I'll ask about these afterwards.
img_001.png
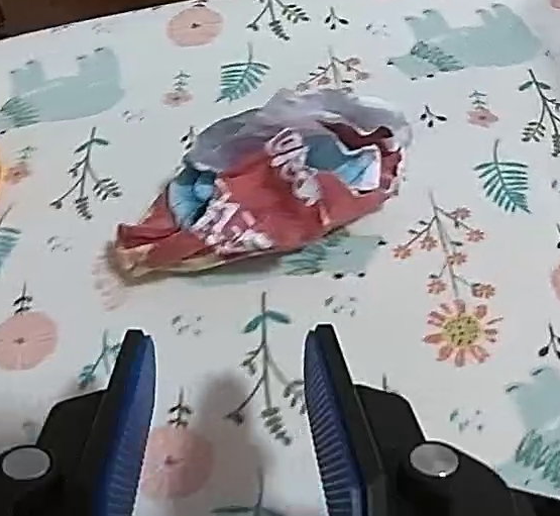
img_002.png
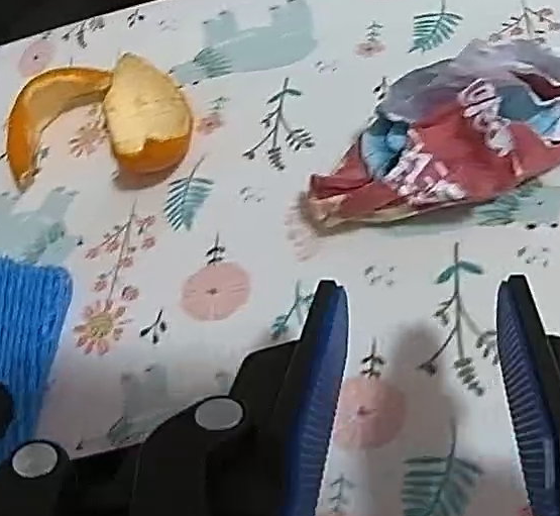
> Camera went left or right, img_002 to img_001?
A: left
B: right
B
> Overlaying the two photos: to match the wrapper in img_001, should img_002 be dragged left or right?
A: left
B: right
A
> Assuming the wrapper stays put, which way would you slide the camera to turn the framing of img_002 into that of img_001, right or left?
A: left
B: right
B
